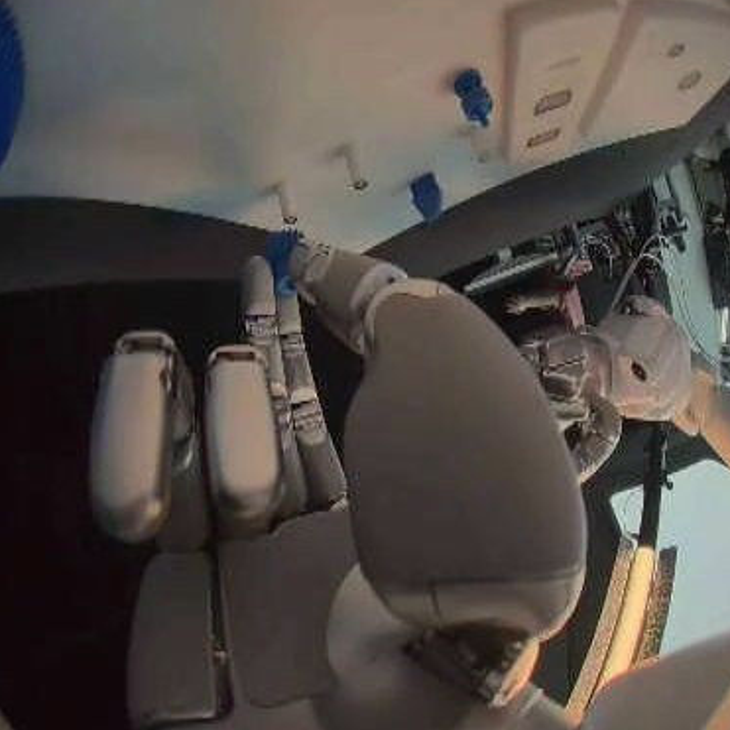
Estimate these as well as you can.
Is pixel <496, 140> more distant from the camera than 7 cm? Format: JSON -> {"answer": true}
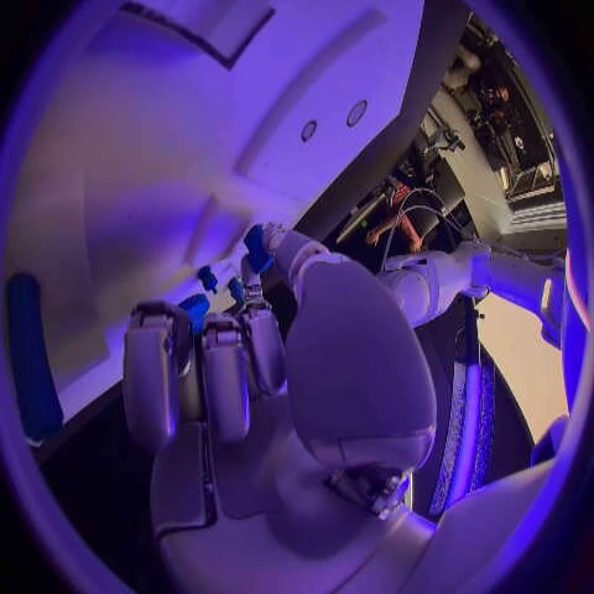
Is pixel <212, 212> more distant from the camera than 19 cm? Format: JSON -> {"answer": false}
